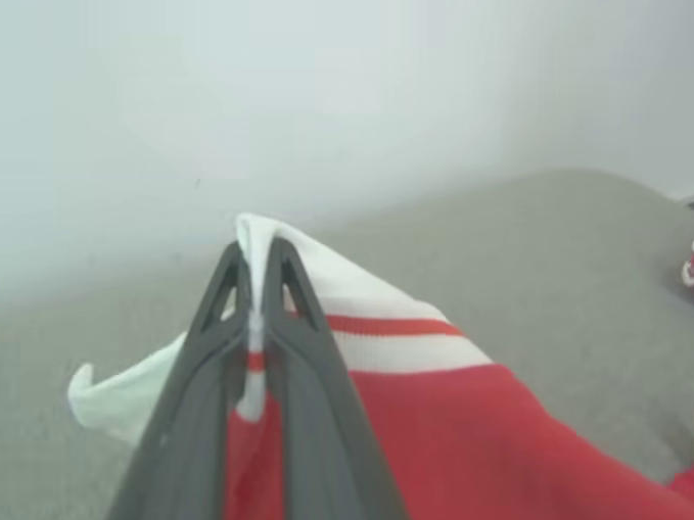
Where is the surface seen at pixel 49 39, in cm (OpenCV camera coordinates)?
(-23.9, -18.0, 35.7)

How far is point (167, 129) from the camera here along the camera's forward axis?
45.5 centimetres

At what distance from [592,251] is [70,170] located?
1.571 ft

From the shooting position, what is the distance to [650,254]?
1.613 ft

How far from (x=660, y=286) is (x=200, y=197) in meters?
0.422

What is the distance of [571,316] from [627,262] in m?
0.112

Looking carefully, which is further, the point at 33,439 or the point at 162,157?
the point at 162,157

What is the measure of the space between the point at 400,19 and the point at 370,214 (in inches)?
9.39

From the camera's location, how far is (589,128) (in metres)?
0.840

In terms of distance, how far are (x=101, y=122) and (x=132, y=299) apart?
0.176 metres

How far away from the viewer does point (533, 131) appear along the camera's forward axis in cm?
76.7

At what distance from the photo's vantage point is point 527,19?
0.646m

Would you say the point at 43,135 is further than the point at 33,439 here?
Yes

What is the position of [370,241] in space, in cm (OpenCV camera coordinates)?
(2.0, -1.7, 46.6)

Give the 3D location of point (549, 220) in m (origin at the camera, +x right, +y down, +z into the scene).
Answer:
(0.193, -0.040, 0.525)

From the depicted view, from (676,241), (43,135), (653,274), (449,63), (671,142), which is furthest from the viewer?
(671,142)

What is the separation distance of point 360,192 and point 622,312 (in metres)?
0.322

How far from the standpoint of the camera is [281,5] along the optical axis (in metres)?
0.457

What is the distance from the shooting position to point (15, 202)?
40.6cm

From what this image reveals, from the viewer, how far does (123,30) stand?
15.23 inches

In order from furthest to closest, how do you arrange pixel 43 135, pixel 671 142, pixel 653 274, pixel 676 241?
pixel 671 142
pixel 676 241
pixel 653 274
pixel 43 135

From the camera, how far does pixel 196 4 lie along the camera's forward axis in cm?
41.1

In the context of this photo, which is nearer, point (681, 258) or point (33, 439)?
point (33, 439)
